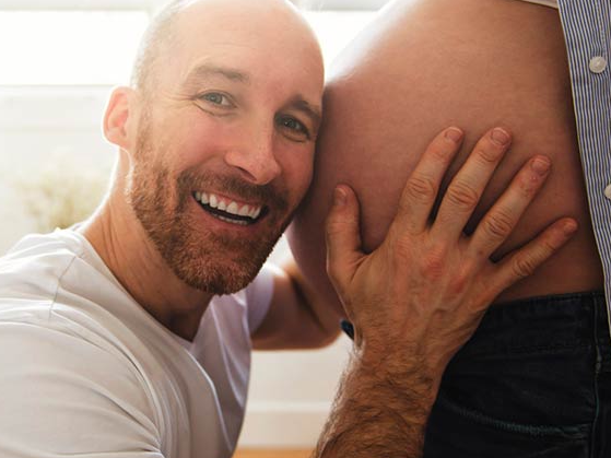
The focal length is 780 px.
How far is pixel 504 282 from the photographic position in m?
0.82

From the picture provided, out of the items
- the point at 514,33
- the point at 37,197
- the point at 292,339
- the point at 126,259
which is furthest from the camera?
the point at 37,197

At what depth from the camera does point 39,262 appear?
2.95ft

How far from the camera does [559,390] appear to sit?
2.63 feet

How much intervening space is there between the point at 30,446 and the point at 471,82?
0.57m

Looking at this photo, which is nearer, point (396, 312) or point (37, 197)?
point (396, 312)

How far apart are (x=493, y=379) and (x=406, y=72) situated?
0.34 m

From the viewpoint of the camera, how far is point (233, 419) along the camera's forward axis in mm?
1145

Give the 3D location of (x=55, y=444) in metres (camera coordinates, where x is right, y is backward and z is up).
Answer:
(-0.24, -0.74, -0.21)

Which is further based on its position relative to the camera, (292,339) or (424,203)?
(292,339)

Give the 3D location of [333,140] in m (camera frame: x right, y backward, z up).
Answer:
(0.03, -0.94, 0.11)

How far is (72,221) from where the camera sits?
1.98 m

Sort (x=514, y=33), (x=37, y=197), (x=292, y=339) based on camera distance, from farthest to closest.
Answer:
(x=37, y=197) → (x=292, y=339) → (x=514, y=33)

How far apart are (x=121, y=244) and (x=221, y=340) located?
0.76 feet

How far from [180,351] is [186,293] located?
0.08m

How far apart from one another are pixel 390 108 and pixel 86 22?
1.87 meters

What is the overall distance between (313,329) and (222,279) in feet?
1.51

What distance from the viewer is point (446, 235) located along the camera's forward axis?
2.72 ft

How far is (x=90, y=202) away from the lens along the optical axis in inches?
78.7

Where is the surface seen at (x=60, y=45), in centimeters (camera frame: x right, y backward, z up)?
(-79, -246, 60)

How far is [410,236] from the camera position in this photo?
84 cm

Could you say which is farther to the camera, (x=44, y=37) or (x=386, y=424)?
(x=44, y=37)

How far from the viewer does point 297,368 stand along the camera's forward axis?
8.29ft
